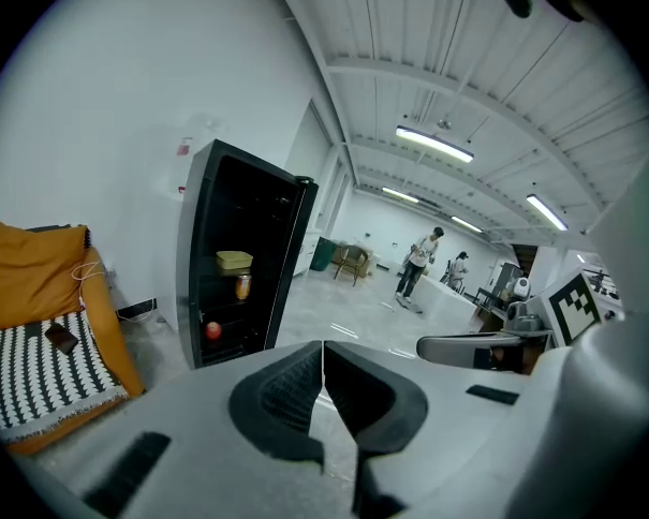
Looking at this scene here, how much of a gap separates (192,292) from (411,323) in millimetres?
2596

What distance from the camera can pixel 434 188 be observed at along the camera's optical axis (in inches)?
150.46

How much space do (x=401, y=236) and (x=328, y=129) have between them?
3.815m

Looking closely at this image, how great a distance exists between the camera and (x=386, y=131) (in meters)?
2.515

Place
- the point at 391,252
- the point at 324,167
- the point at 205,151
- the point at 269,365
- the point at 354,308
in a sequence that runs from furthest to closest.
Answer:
the point at 391,252, the point at 324,167, the point at 354,308, the point at 205,151, the point at 269,365

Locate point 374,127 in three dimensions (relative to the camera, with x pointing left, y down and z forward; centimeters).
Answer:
(-96.3, -251.5, 251.4)

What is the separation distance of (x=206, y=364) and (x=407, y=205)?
228.06 inches

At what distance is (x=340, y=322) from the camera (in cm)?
165.3

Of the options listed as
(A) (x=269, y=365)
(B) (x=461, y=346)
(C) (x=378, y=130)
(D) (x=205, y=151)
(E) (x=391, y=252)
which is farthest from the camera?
(E) (x=391, y=252)

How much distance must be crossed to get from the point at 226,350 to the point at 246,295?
0.378 m

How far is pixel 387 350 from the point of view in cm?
140.0

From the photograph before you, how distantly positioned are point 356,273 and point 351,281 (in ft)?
0.602

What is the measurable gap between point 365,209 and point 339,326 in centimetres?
448.9

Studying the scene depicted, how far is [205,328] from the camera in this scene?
0.600 metres

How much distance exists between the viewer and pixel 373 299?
8.528 ft

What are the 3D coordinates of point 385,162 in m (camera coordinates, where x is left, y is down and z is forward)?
(-1.574, -2.500, 3.680)

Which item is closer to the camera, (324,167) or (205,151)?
(205,151)

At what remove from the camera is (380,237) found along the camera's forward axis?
516.5 centimetres

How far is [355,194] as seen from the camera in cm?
523.0

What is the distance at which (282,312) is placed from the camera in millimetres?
751

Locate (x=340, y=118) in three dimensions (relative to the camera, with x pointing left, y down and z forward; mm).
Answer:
(-296, -2498, 2338)

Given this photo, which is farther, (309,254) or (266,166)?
(309,254)
